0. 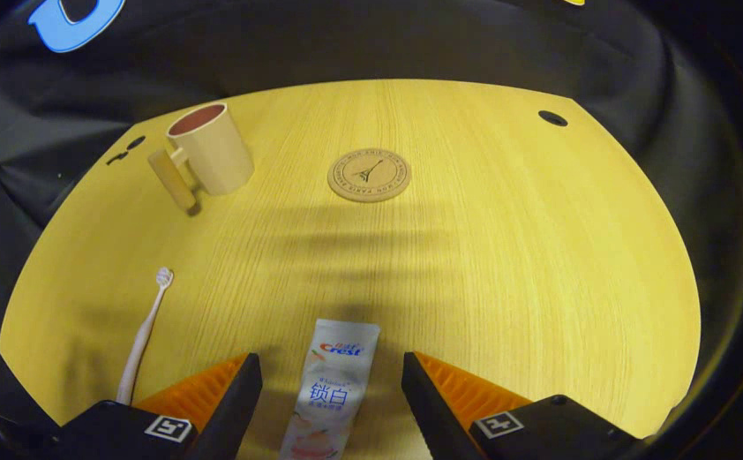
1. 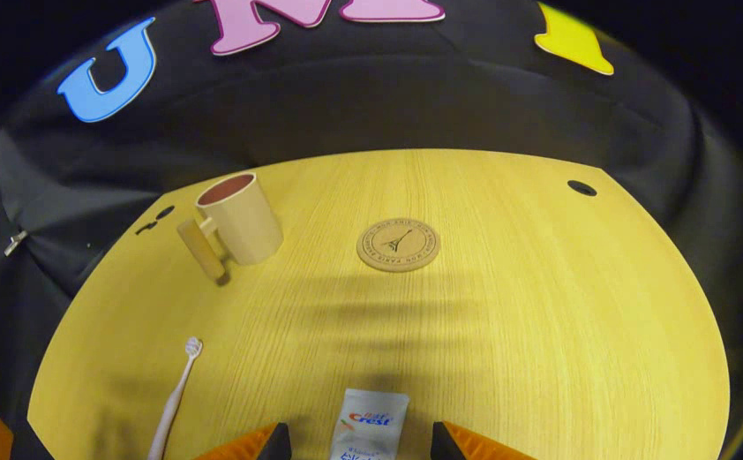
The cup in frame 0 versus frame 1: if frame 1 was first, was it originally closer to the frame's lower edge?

yes

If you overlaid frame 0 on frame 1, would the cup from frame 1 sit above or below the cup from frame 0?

below

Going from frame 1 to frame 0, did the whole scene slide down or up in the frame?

up

